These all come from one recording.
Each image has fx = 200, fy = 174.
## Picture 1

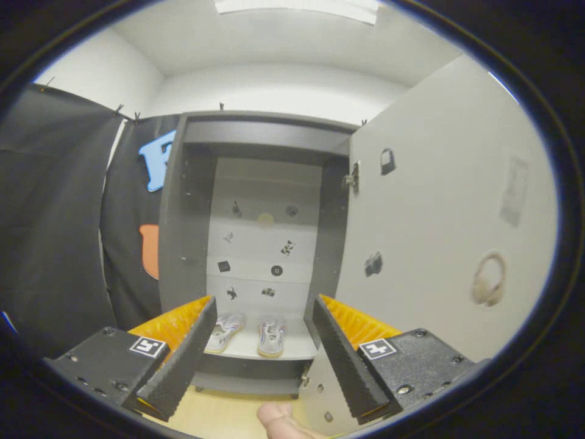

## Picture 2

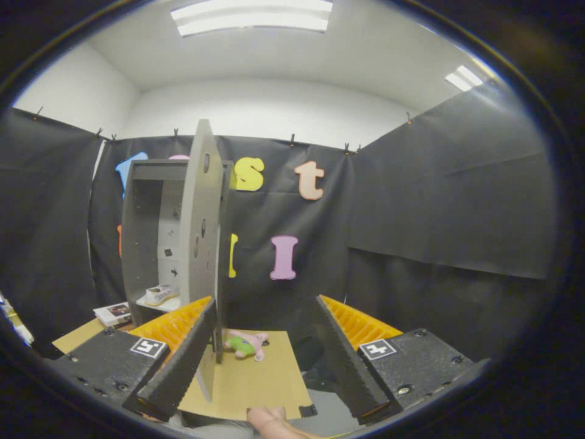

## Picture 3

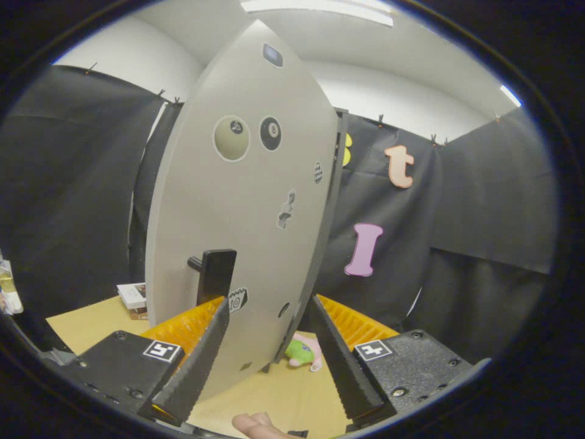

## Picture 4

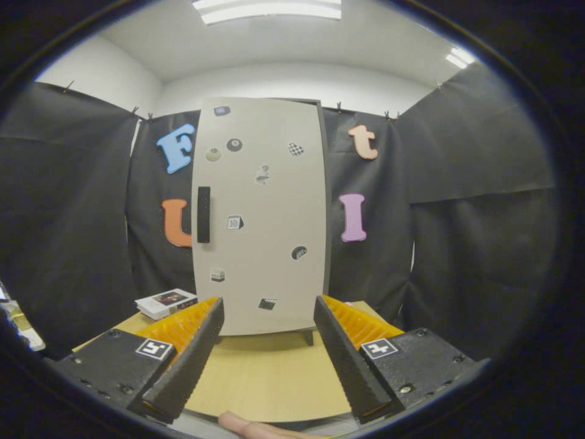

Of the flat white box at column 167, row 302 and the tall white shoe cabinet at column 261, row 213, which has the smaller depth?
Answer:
the tall white shoe cabinet
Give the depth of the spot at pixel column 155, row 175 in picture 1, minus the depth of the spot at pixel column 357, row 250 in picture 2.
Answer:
-0.395 metres
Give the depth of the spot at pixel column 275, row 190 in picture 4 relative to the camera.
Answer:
roughly 0.499 metres
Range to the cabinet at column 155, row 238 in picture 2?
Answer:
roughly 0.759 metres
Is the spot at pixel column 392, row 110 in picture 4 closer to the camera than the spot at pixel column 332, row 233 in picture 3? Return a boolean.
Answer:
false
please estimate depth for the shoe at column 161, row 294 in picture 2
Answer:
roughly 0.608 metres
